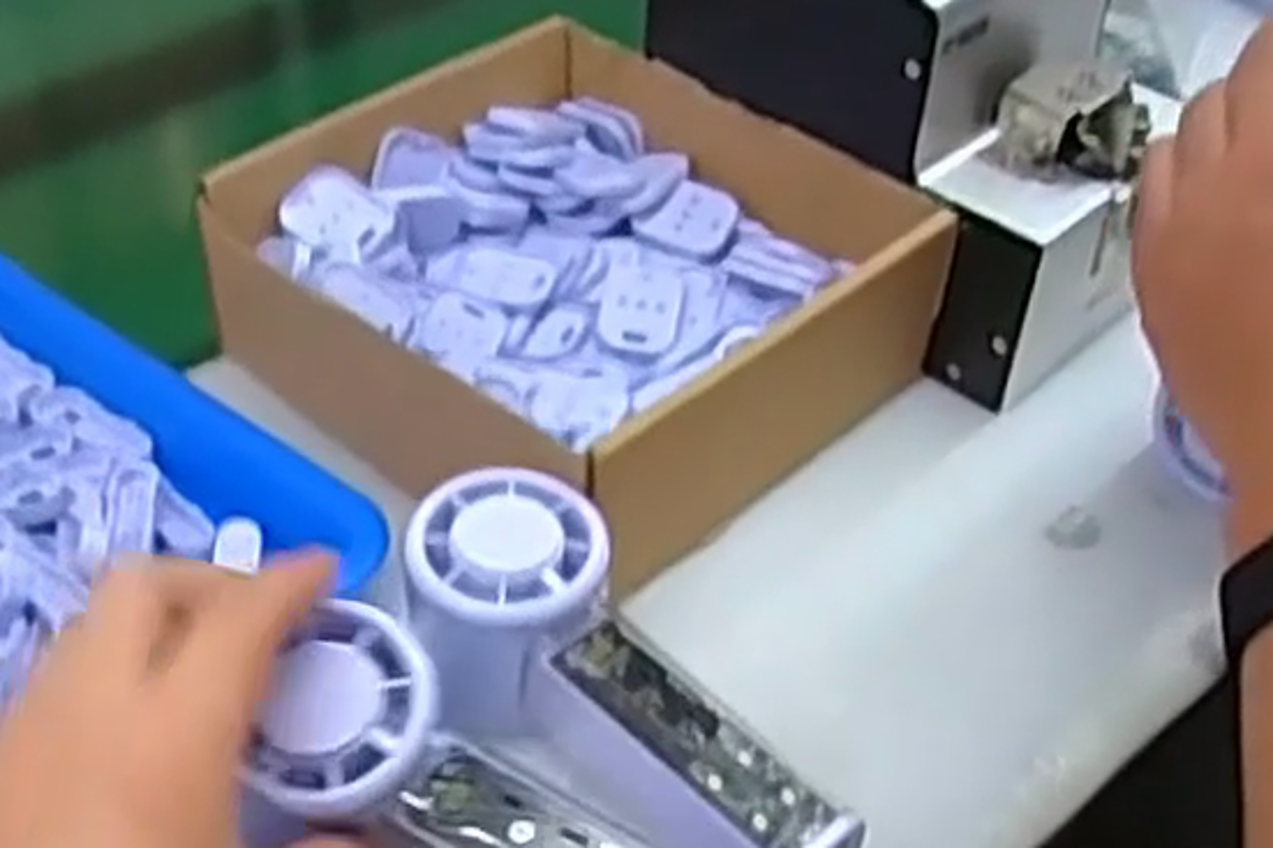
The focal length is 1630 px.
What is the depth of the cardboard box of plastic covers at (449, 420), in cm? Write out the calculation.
Opposite edges: (252, 148), (846, 436)
Real size ≈ 23.7 cm
Size in pixels = √((846 − 252)² + (436 − 148)²) = 660 px
Depth = focal length × real size / size in pixels = 1630 × 23.7 / 660 = 58.5 cm
